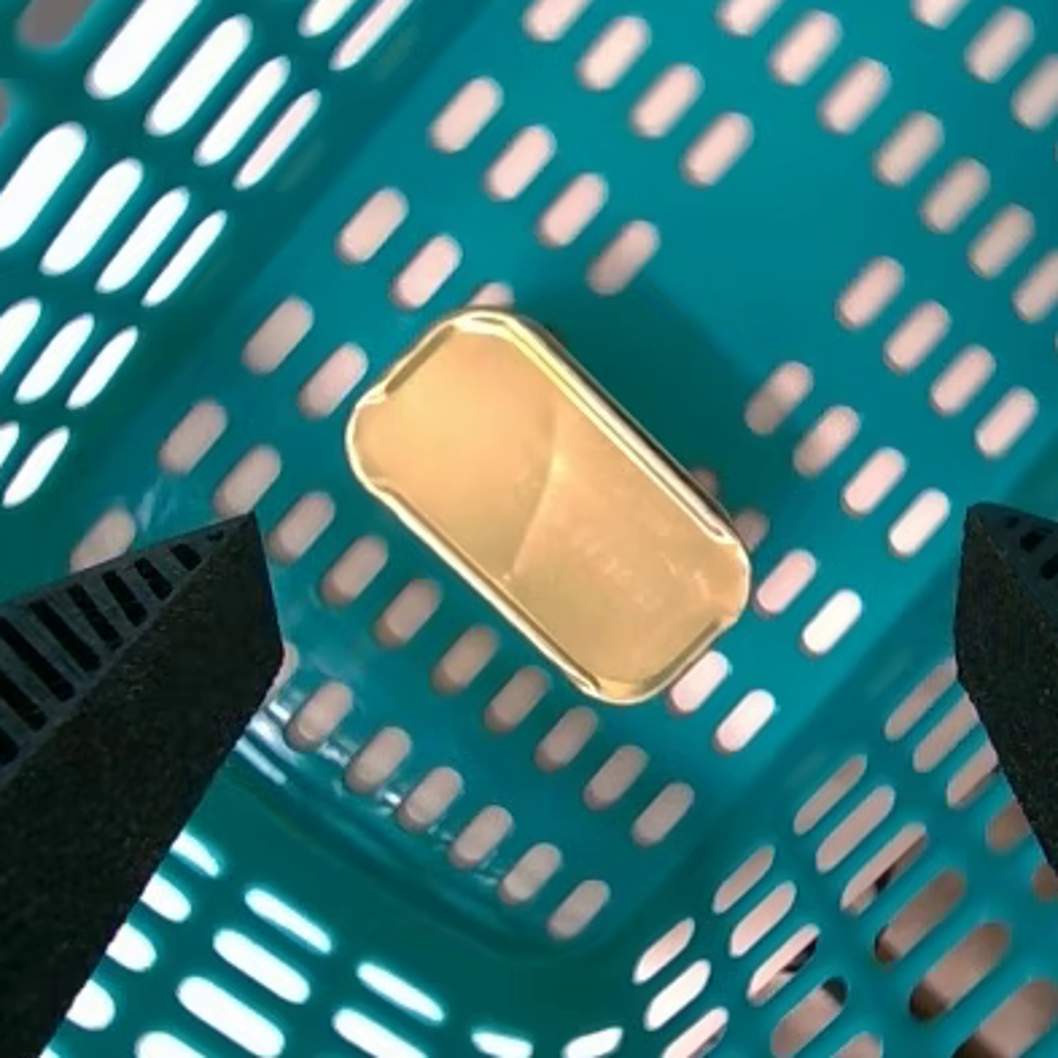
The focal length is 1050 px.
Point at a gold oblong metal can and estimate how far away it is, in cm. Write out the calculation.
Pixel: (485, 440)
Endpoints: (399, 359), (706, 646)
Apparent size = sqrt((706 - 399)^2 + (646 - 359)^2) = 420 px
True size: about 9.1 cm
Depth = focal length * true size / apparent size = 1050 * 9.1 / 420 = 22.8 cm
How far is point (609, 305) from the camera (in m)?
0.274
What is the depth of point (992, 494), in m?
0.293
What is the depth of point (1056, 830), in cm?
10.5
